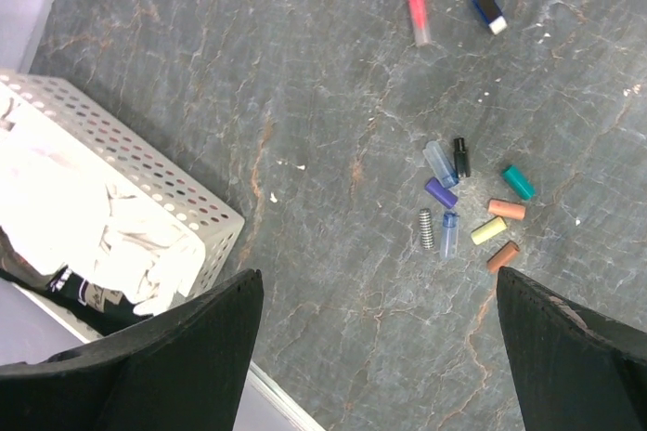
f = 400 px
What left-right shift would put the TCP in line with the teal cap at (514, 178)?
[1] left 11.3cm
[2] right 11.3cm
2

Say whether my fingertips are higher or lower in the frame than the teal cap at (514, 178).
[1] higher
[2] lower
2

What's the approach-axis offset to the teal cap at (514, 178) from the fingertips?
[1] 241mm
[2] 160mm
2

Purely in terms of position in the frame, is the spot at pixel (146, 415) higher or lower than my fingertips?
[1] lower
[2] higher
1

